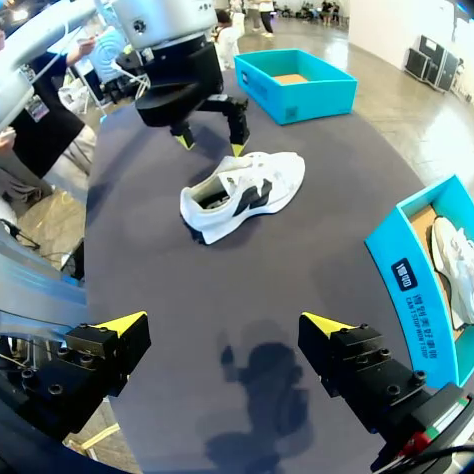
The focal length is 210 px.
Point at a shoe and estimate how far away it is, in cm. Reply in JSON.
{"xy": [240, 194], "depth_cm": 36.7}
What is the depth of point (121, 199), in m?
0.531
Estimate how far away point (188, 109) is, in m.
0.184
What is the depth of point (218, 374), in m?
0.325
